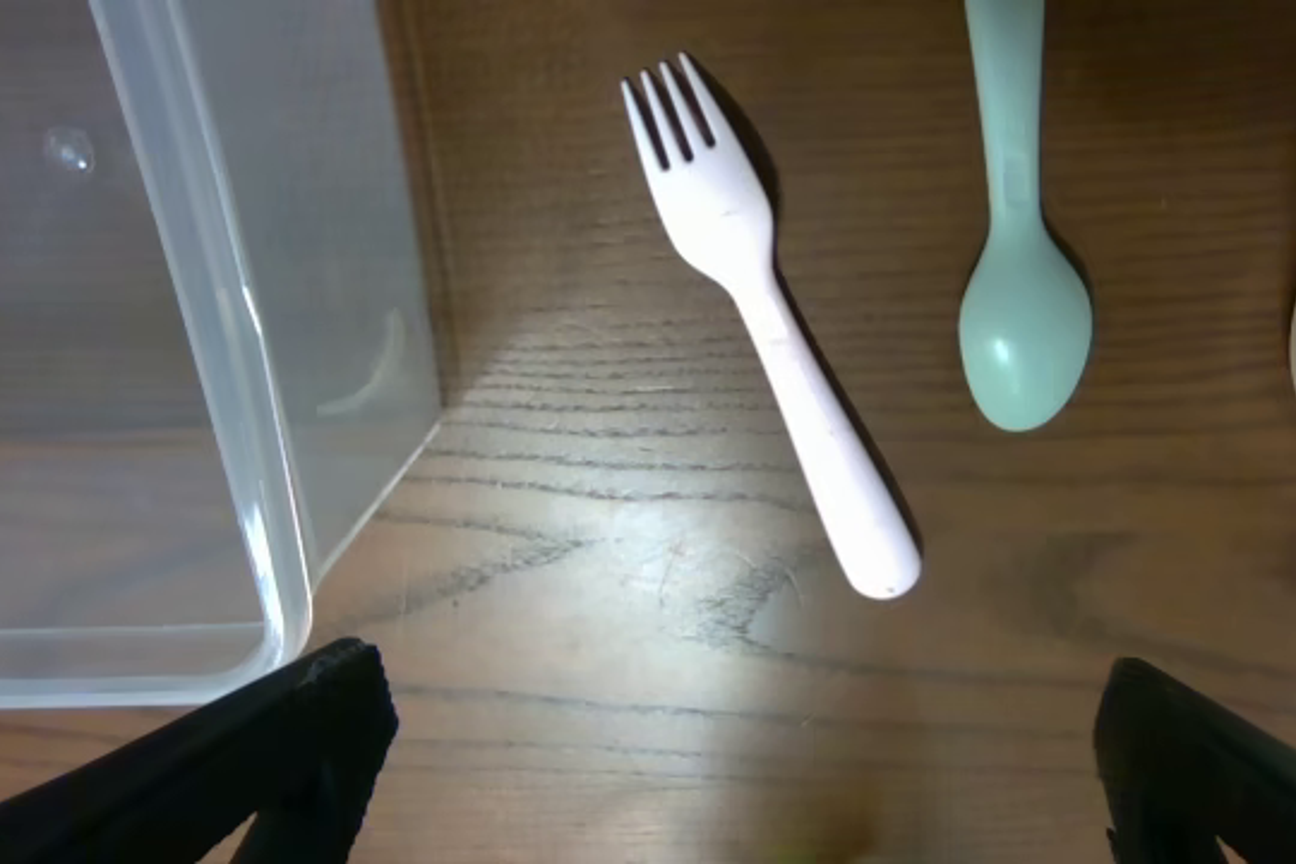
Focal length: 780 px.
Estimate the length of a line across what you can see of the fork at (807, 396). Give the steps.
Actual size ≈ 15.7 cm
Opposite edges: (644, 70), (904, 590)
Size in the image = √((904 − 644)² + (590 − 70)²) = 581 px
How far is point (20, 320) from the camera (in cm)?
21.1
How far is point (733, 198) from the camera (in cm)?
18.6
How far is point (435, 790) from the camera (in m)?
0.272
